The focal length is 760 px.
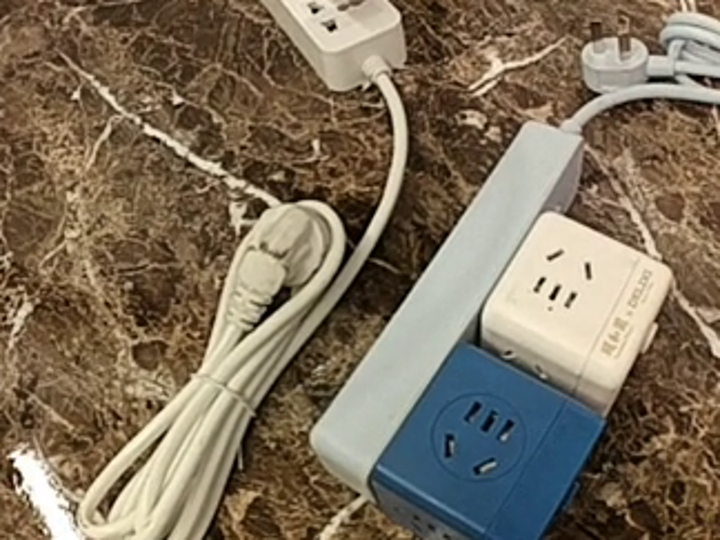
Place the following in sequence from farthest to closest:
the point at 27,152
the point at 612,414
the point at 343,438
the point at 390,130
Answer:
the point at 27,152
the point at 390,130
the point at 612,414
the point at 343,438

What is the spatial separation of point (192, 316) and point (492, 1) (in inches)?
10.14

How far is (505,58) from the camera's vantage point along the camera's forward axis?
40.9 centimetres

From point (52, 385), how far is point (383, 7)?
0.260 m

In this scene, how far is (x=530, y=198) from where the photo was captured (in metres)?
0.299

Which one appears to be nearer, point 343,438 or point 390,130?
point 343,438

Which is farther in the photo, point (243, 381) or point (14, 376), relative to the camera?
point (14, 376)

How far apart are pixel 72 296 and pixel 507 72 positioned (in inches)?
10.21

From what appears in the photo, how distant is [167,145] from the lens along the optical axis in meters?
0.407

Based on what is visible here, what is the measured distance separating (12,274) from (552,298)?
0.904ft

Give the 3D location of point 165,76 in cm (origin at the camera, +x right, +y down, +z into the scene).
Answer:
(-11.6, -11.6, 43.6)

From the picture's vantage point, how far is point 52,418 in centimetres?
33.1

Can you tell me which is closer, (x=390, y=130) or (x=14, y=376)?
(x=14, y=376)

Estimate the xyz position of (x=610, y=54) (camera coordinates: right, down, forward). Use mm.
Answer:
(131, -114, 376)

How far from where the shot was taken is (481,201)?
304mm

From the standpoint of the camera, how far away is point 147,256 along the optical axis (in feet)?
1.214

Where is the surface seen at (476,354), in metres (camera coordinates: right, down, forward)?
(0.040, 0.029, 0.261)

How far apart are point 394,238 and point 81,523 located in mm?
190

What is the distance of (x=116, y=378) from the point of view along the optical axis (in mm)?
337

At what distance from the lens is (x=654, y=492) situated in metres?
0.283

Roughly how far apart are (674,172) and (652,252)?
0.168 feet

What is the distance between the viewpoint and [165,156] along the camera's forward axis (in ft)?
1.321

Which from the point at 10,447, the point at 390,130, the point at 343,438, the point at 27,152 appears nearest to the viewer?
the point at 343,438
